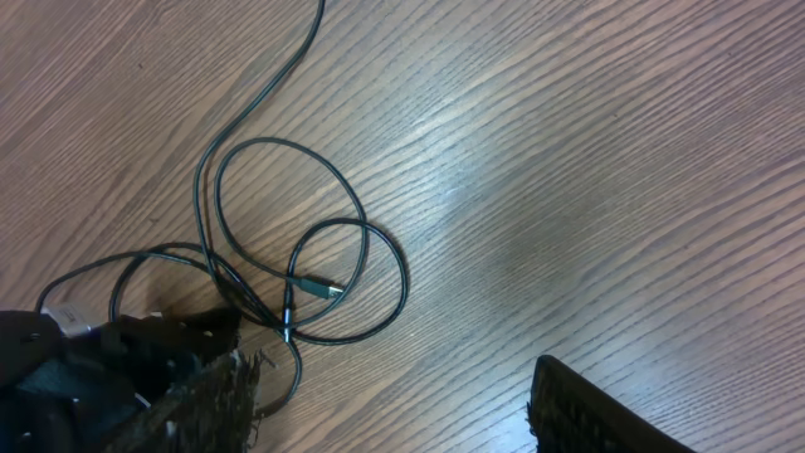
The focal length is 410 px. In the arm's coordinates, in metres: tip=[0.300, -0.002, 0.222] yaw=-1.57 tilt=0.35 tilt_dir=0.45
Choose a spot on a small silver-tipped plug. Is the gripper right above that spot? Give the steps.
Small silver-tipped plug: at (330, 290)
Spot straight below the gripper: (447, 235)
Offset right in the picture ≈ -0.096 m
Offset up in the picture ≈ -0.047 m
Picture right, in the arm's axes = (cos(yaw), sin(yaw)) = (cos(-1.57), sin(-1.57)) = (0.001, -1.000)
Picture up, in the arm's axes = (-sin(yaw), cos(yaw)) = (1.000, 0.001)
Move = offset right × picture right + offset up × picture up = -0.096 × (0.001, -1.000) + (-0.047) × (1.000, 0.001) = (-0.047, 0.096) m
Target = tip + move = (0.300, -0.002) + (-0.047, 0.096) = (0.253, 0.094) m
Distance to move = √((-0.047)² + 0.096²) = 0.107 m
Lined up (within 0.02 m)? 0.107 ≥ 0.02, so no
